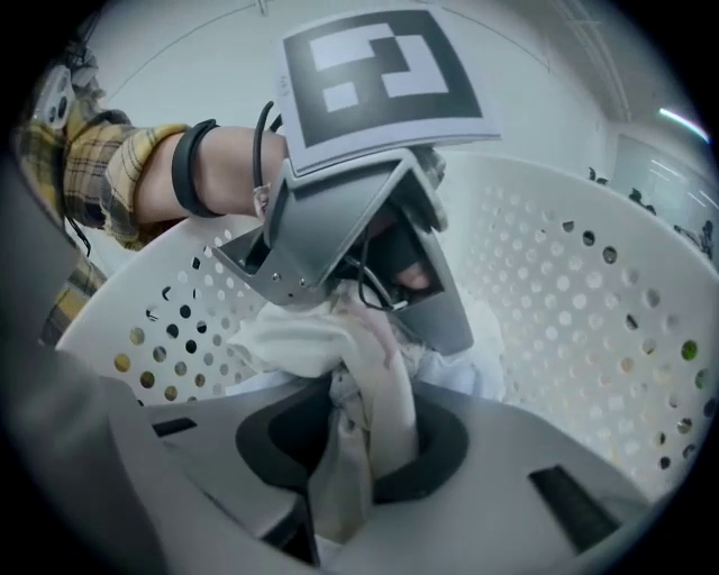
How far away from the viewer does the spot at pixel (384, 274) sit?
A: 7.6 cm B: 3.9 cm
A
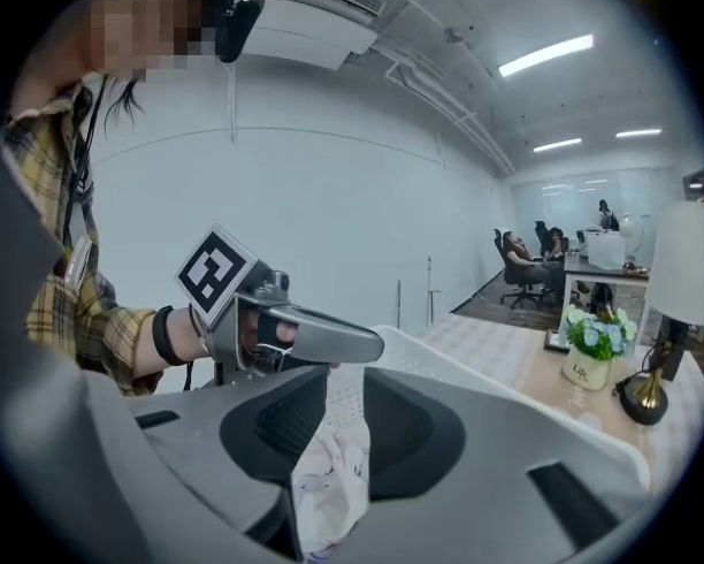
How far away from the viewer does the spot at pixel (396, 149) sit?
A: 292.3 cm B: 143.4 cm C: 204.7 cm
B
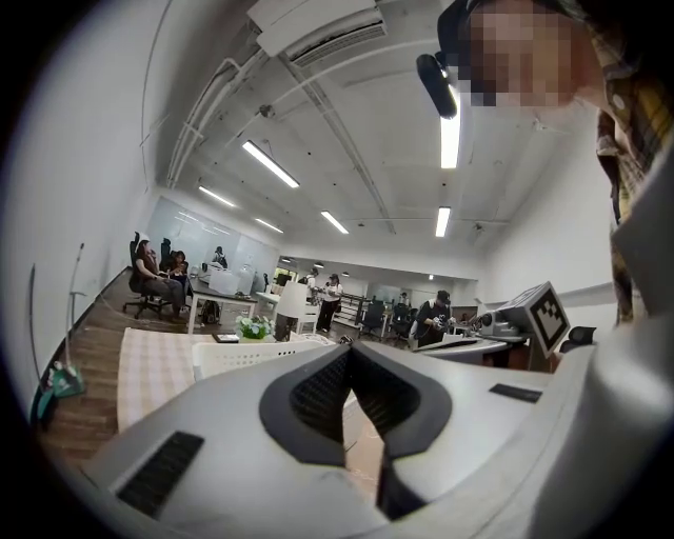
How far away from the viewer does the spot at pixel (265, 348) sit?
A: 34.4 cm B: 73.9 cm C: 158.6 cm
A
